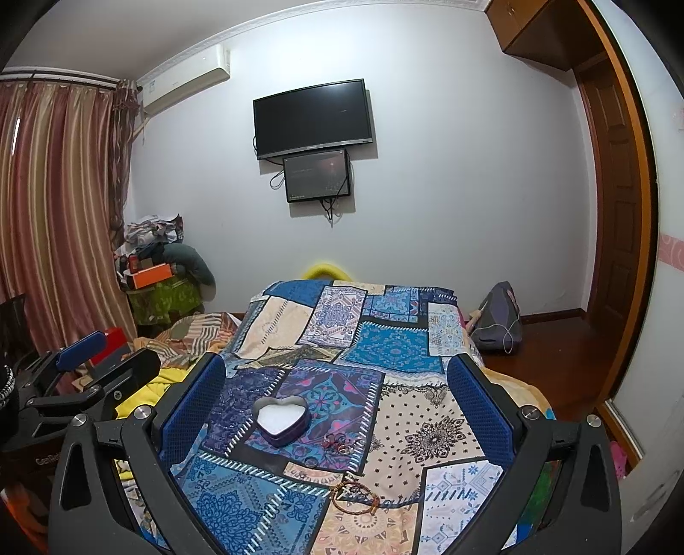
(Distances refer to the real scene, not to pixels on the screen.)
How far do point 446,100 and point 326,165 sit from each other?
0.90m

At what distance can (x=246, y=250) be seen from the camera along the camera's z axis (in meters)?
1.79

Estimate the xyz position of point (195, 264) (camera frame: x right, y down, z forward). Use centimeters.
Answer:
(-99.2, -13.0, 170.7)

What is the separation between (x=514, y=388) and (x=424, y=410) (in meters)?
0.20

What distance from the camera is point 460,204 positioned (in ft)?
4.77

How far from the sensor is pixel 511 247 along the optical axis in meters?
1.47

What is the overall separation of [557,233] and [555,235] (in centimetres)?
1.9

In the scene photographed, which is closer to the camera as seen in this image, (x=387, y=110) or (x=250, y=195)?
(x=387, y=110)

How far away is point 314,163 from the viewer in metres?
1.46

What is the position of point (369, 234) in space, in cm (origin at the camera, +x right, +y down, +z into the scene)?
(22.1, -30.3, 162.0)

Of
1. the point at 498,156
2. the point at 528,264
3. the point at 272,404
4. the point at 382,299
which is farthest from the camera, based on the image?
the point at 528,264

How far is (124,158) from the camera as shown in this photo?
1.58 meters

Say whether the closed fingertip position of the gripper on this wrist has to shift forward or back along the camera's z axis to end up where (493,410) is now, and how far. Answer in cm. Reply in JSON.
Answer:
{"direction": "back", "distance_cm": 5.8}

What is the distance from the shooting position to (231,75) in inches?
54.77

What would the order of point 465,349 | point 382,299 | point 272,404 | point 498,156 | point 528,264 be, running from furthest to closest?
point 528,264
point 498,156
point 382,299
point 465,349
point 272,404

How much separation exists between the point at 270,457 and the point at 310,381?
0.640 feet

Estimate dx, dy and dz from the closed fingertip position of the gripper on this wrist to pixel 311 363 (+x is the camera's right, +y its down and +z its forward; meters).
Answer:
(-0.051, 0.148, 0.453)

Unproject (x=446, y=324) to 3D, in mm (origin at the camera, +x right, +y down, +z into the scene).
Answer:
(373, 140, 814)

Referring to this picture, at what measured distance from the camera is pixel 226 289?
191.1 cm

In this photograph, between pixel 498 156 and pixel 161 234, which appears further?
pixel 161 234

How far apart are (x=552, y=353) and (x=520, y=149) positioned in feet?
4.44

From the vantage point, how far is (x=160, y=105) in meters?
1.49

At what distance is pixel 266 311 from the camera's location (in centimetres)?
89.9

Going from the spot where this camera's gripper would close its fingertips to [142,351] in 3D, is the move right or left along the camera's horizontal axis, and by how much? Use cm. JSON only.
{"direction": "left", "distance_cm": 10.9}

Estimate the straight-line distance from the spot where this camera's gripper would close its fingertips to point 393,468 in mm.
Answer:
320

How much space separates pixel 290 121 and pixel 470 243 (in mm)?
1374

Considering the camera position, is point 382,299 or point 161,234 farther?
point 161,234
